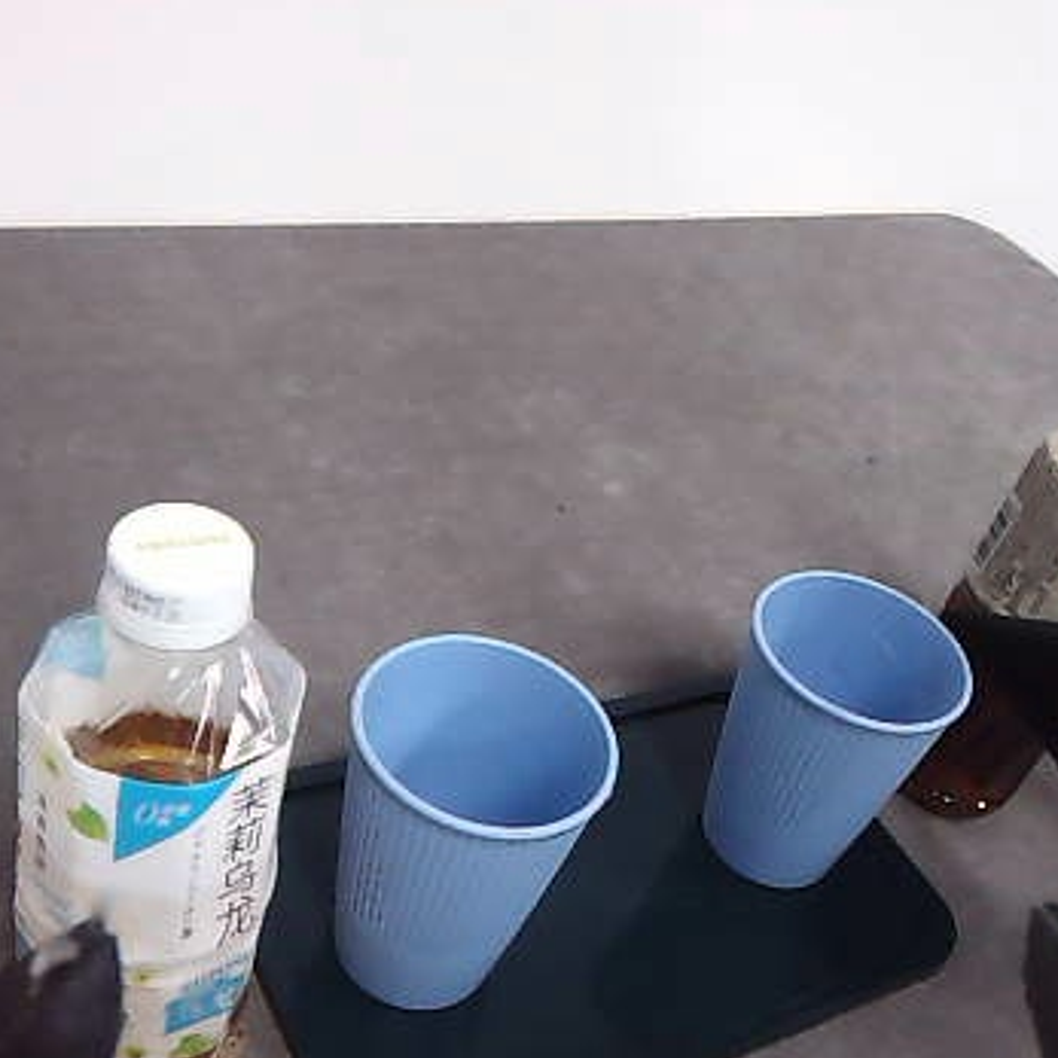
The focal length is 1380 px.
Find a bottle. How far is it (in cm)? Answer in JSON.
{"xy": [160, 696], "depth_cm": 30.0}
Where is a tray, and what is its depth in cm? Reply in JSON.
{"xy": [654, 968], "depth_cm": 50.3}
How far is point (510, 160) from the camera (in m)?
0.913
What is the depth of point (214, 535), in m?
0.303
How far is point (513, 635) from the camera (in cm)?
62.9
